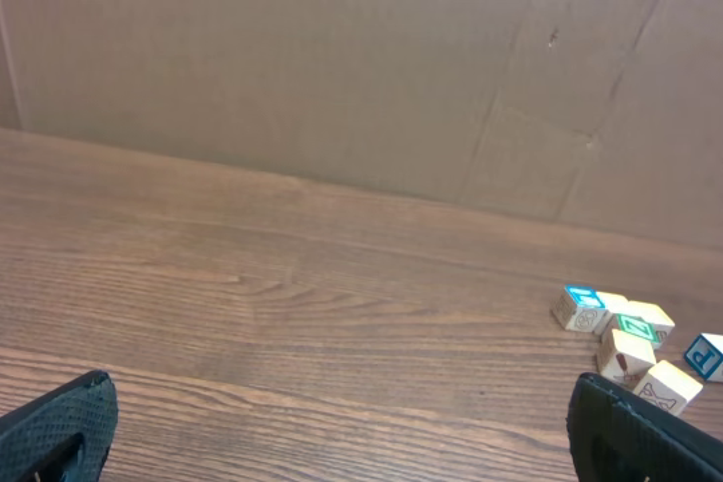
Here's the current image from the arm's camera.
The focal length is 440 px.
Which side edge of the image is the pale cube at (580,308) close to, right or left?
right
Suppose the yellow-faced cube at (666,387) was the goal and the gripper had been traveling to the right as the camera sees it. Has it stopped short or overshot?
stopped short
If the photo were a map with north at the top, would the pale cube at (580,308) be south of the yellow-faced cube at (666,387)?
no
